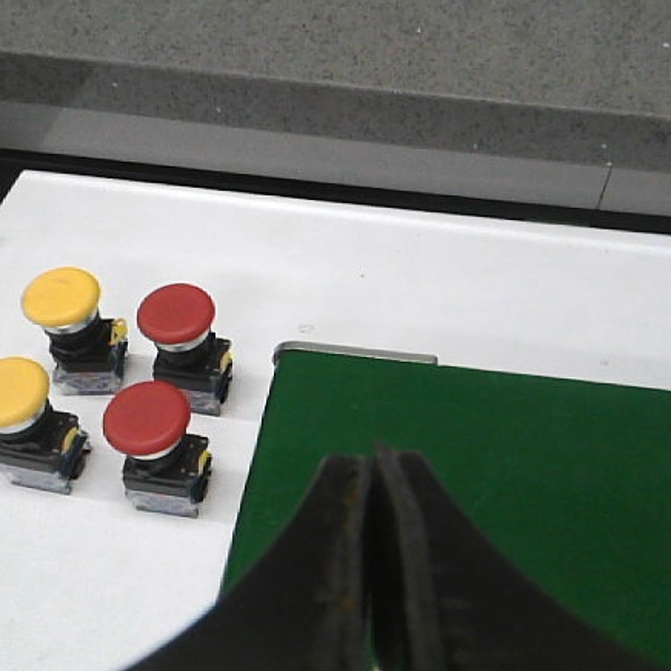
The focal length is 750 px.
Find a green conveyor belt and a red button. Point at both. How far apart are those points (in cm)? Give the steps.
Green conveyor belt: at (654, 507), depth ≈ 31.6 cm
Red button: at (145, 419), depth ≈ 33.3 cm
Offset across the image ≈ 22.0 cm
Depth offset = 33.3 - 31.6 = 1.7 cm
Distance = √(offset across the image² + depth offset²) = √(22.0² + 1.7²) = 22.1 cm
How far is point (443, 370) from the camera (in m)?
0.36
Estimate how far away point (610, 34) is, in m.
0.50
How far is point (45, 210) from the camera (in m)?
0.52
